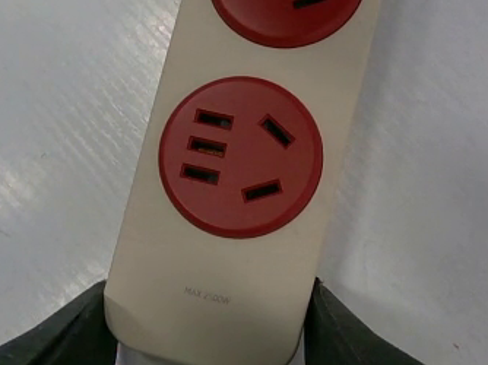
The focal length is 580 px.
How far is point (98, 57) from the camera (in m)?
0.166
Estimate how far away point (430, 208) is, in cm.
15.3
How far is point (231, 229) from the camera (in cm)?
12.5
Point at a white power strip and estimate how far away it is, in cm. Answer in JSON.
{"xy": [203, 300], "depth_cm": 12.8}
